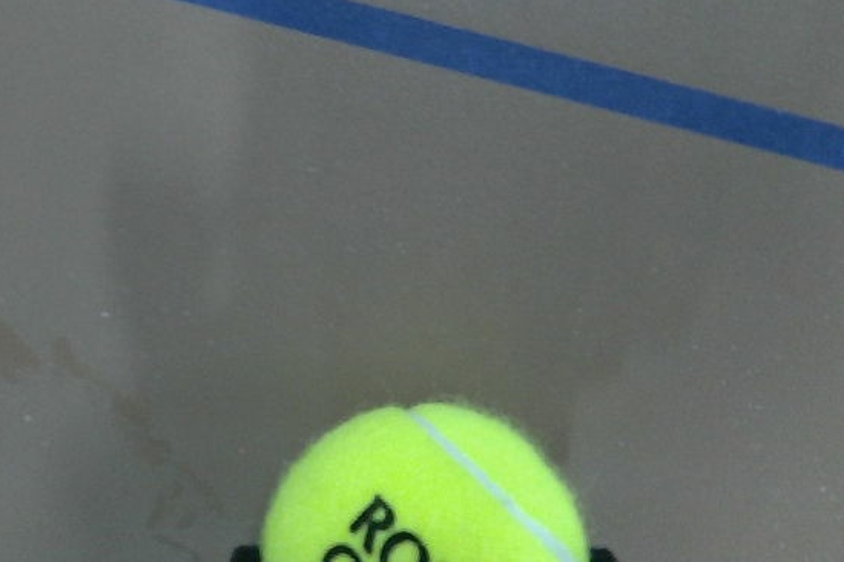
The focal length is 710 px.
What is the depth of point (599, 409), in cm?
17.9
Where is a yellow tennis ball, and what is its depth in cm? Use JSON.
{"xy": [430, 481], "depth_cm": 13.0}
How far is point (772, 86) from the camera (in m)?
0.171
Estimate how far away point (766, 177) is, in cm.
17.3
